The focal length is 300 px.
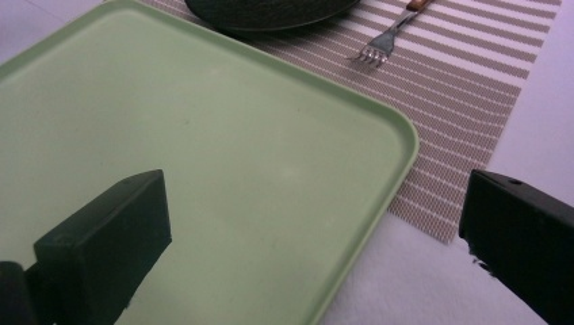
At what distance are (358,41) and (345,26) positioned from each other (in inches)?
1.01

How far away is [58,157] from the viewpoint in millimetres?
236

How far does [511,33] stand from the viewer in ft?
0.861

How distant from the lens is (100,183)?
0.219 meters

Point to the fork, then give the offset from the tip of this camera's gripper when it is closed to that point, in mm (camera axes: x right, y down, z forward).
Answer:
[383, 42], offset (80, -116, 156)

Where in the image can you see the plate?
[271,12]

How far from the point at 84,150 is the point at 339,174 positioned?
20.4cm

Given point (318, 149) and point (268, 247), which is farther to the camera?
point (318, 149)

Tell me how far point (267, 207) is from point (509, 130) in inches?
7.17

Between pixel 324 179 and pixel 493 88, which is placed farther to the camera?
pixel 493 88

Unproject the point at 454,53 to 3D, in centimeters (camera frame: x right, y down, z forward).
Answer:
(14.7, -9.5, 25.6)

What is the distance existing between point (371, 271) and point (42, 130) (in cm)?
28.9

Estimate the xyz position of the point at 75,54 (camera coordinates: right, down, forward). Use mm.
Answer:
(-223, -113, 308)

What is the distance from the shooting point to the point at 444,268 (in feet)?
0.552

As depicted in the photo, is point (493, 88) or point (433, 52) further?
point (433, 52)

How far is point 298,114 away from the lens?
9.17 inches

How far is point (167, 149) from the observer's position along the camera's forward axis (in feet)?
0.753

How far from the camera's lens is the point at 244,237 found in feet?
0.612

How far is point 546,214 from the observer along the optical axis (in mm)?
65
